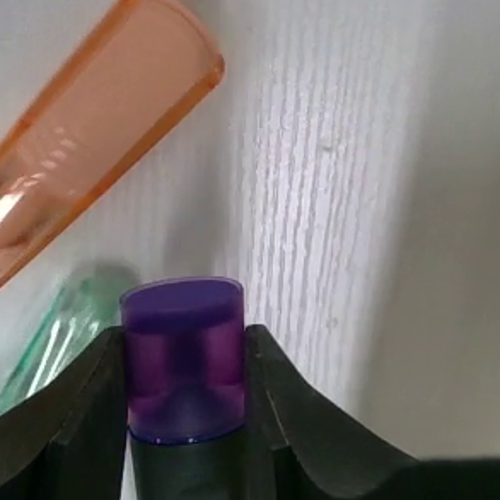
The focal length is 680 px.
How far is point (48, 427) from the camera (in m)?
0.09
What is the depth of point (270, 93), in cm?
15.6
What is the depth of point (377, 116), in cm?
16.0
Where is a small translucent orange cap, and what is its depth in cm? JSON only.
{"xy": [149, 60], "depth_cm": 14.0}
